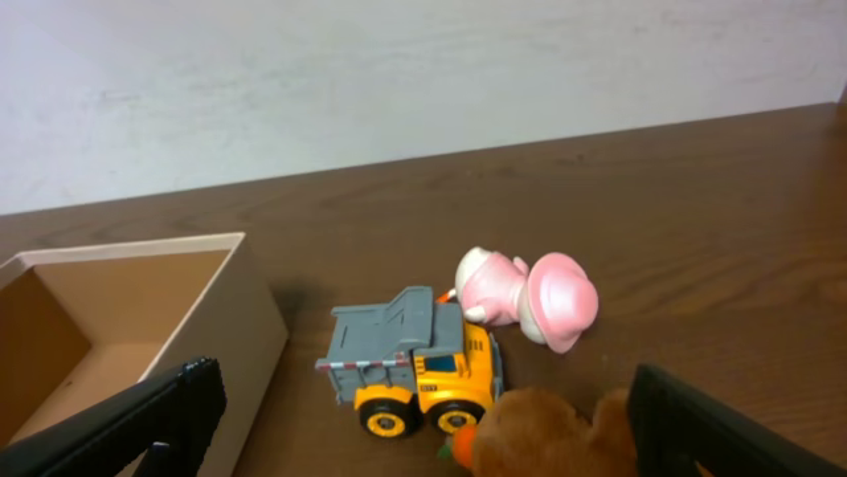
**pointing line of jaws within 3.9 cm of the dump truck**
Nope

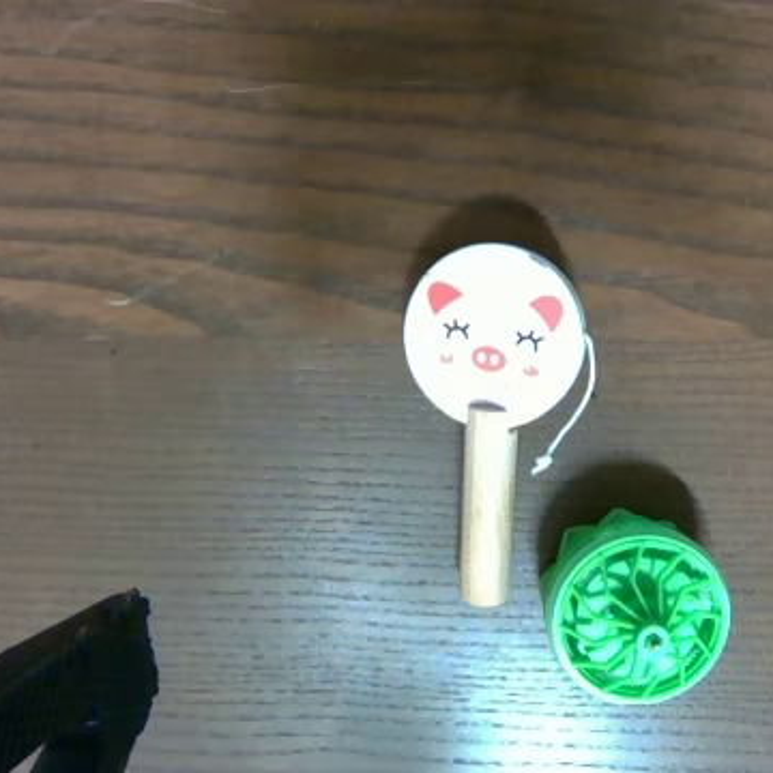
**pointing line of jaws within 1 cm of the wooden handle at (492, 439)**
Nope

